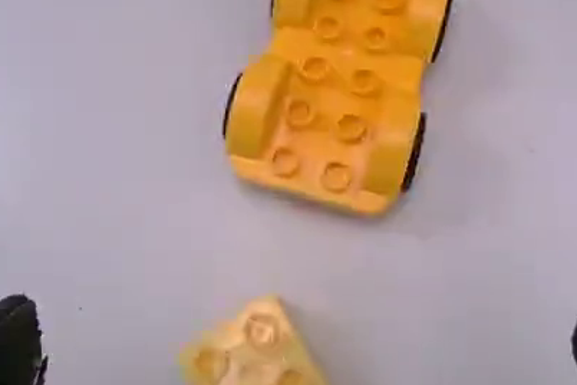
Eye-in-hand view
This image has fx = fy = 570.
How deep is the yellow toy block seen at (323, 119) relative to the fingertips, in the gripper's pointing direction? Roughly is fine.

9 cm

